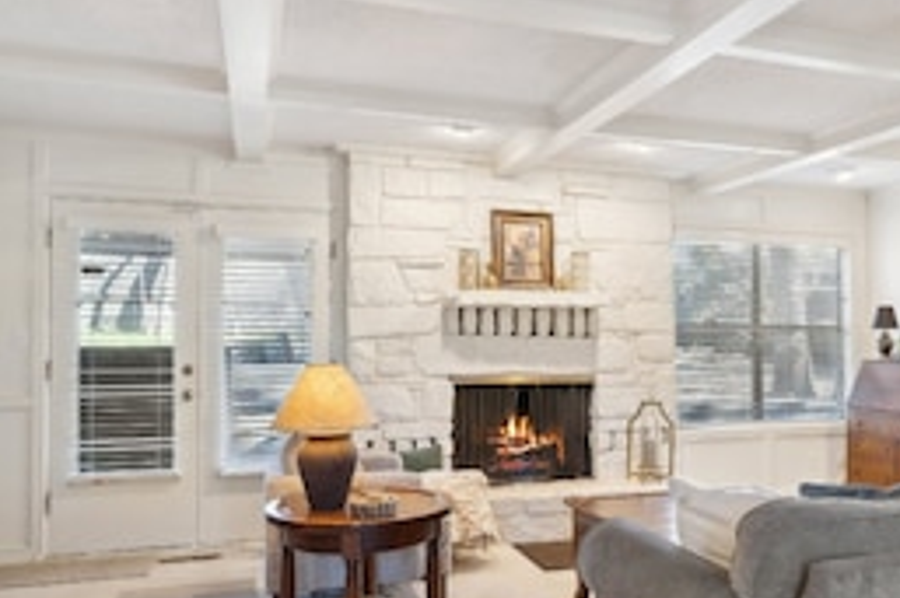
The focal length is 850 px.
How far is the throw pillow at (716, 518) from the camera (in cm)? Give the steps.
Endpoints: (668, 498), (777, 498)
Actual span: about 26.9 cm
Apparent span = 777 - 668 = 109 px
Depth = focal length * actual span / apparent span = 850 * 26.9 / 109 = 209.8 cm
